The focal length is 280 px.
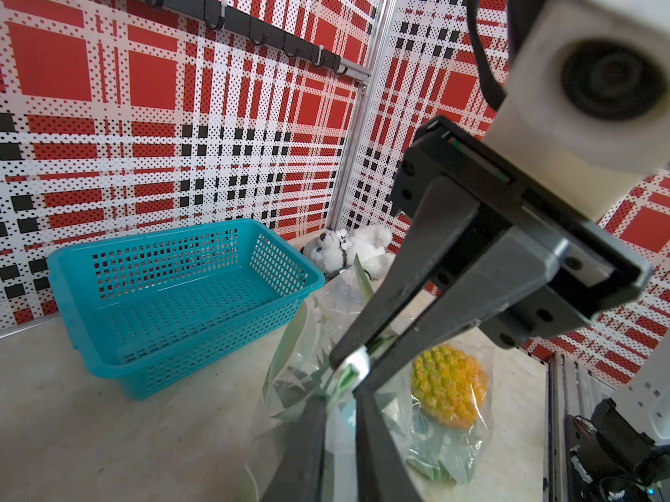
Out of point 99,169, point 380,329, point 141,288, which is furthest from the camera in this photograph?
point 141,288

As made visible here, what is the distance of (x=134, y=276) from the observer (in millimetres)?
510

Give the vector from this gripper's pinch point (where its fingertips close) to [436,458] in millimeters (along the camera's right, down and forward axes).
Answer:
(143, 225, 304)

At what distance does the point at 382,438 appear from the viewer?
0.240ft

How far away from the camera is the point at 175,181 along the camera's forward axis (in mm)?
548

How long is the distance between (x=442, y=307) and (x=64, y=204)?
0.563m

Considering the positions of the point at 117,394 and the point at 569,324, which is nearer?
the point at 569,324

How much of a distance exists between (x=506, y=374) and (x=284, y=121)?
735 mm

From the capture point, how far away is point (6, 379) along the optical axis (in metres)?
0.366

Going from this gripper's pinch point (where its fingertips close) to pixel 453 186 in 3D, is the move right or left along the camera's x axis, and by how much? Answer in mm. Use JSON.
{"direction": "right", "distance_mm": 46}

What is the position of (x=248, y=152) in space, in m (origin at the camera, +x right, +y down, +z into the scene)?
(-0.197, -0.211, 0.645)

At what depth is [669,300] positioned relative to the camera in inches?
22.61

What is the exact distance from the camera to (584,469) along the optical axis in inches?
17.39

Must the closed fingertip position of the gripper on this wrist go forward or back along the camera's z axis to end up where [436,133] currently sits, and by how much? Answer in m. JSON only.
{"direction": "forward", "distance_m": 0.032}

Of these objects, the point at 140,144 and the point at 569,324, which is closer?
the point at 569,324

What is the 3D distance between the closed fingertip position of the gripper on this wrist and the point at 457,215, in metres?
0.079

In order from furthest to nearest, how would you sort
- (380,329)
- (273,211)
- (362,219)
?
(362,219)
(273,211)
(380,329)

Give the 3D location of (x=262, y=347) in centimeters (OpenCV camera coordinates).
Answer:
(-12.8, 16.0, 50.5)

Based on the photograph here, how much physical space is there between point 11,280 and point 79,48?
0.329m

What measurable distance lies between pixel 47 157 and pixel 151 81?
174 mm

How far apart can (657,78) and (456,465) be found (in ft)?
1.541

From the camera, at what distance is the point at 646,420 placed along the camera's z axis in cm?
36.9

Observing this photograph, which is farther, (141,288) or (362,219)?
(362,219)

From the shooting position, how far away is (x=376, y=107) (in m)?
0.840

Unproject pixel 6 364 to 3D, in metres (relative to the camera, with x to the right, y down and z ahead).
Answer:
(-0.432, 0.140, 0.380)

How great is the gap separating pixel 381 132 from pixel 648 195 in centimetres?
61.5

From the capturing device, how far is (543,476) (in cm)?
44.2
